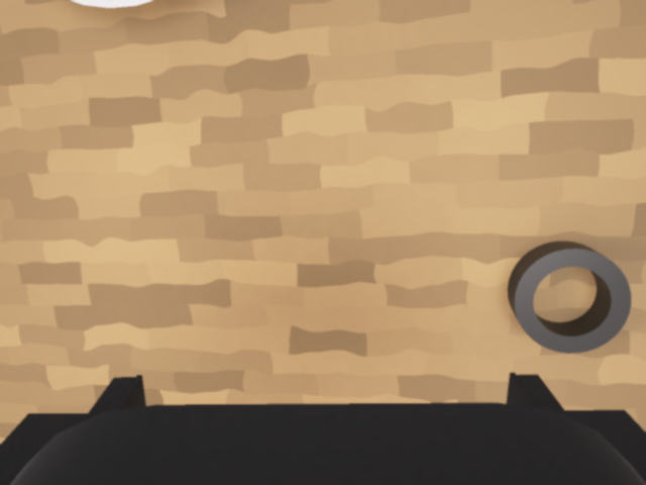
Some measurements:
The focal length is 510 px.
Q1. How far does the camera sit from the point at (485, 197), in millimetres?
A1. 240 mm

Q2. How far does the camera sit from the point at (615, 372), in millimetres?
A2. 243 mm

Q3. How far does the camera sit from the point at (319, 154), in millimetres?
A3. 250 mm

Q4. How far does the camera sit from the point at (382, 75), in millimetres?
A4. 238 mm

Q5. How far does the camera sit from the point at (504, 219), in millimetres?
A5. 240 mm

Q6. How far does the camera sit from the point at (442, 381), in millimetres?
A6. 260 mm

